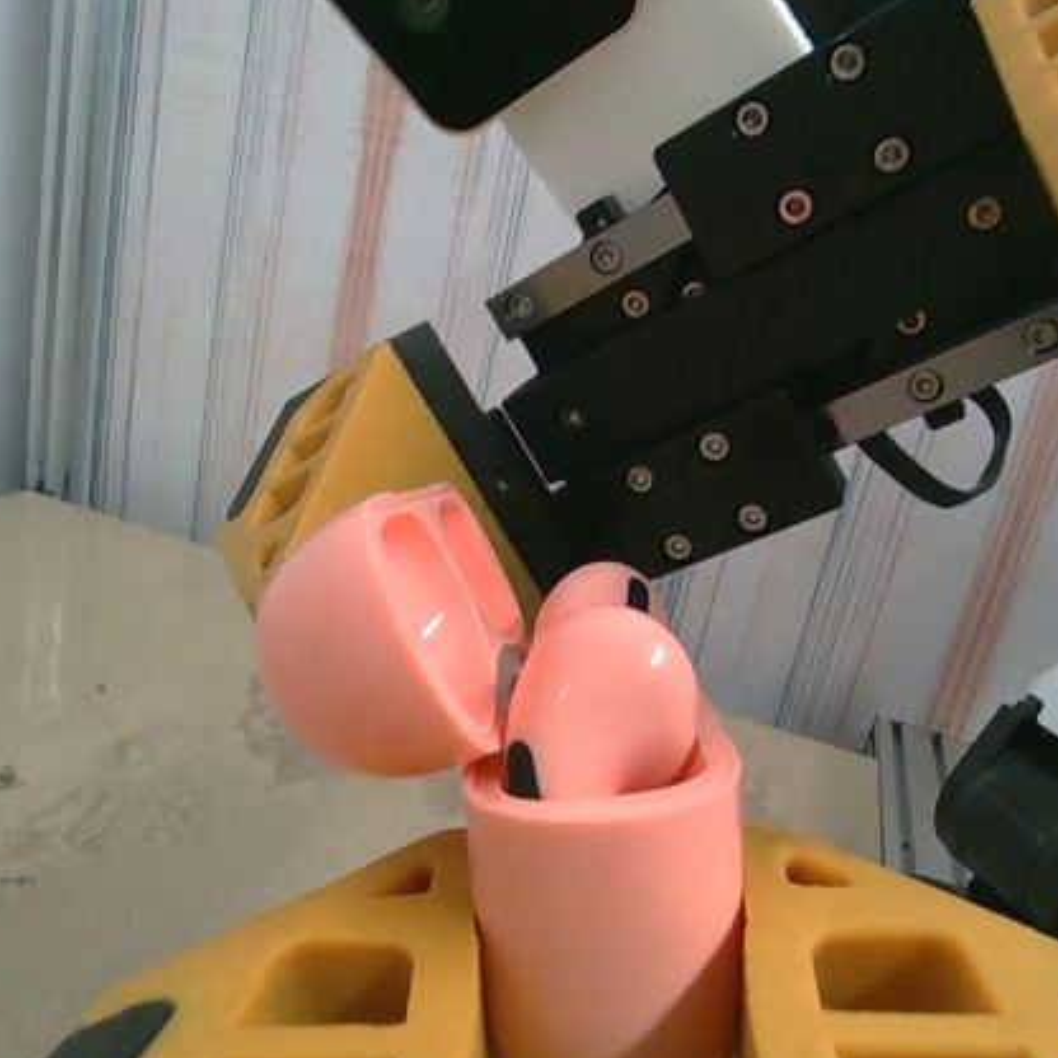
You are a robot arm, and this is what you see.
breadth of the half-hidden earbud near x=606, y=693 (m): 0.014
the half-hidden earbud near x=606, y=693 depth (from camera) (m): 0.073
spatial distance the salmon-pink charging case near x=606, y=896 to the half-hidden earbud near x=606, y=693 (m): 0.014
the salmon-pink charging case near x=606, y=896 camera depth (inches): 2.7
